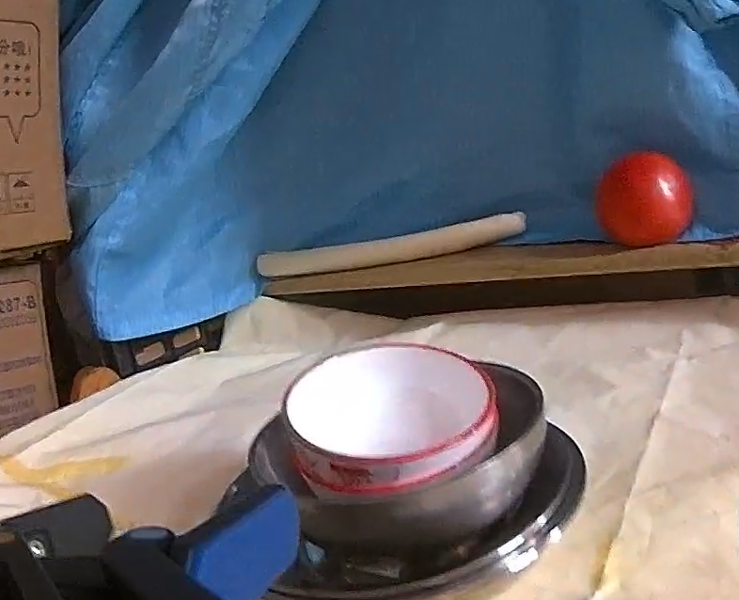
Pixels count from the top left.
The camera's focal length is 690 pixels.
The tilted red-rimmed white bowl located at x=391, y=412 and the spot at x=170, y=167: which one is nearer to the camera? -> The tilted red-rimmed white bowl located at x=391, y=412
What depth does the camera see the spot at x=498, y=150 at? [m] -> Approx. 0.565 m
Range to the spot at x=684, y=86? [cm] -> Approx. 45.1 cm
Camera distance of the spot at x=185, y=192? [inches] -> Approx. 21.7 in
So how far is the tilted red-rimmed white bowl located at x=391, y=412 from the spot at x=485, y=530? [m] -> Approx. 0.063 m
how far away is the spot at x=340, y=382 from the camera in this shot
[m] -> Approx. 0.303 m
